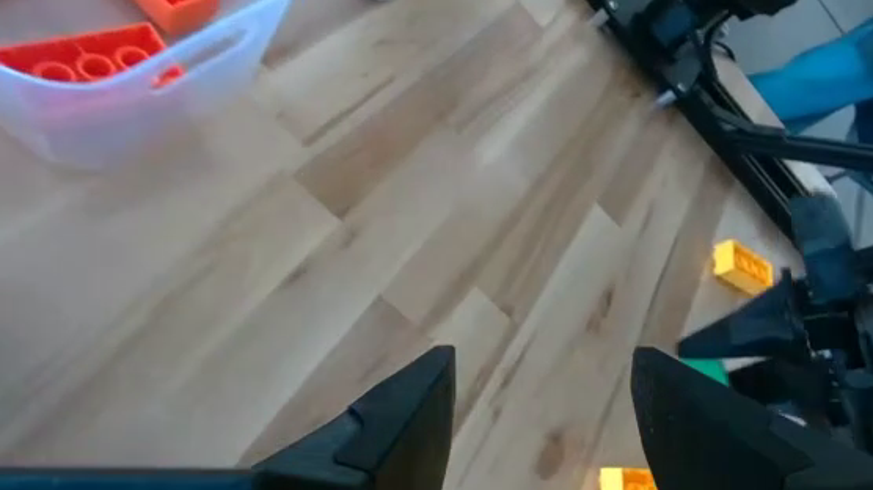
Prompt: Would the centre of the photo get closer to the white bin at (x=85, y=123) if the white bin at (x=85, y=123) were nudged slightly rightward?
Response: Yes.

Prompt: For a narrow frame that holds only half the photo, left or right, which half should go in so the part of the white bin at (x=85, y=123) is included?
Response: Left.

